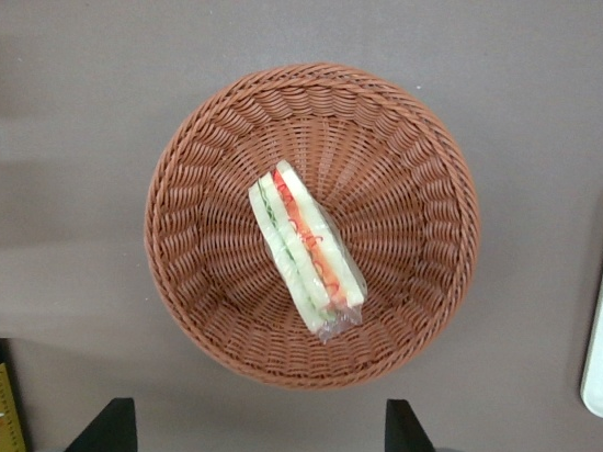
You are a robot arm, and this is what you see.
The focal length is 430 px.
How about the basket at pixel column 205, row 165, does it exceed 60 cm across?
No.
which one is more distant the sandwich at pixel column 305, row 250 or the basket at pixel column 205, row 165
The basket.
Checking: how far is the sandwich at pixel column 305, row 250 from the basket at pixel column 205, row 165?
Approx. 13.5 cm.
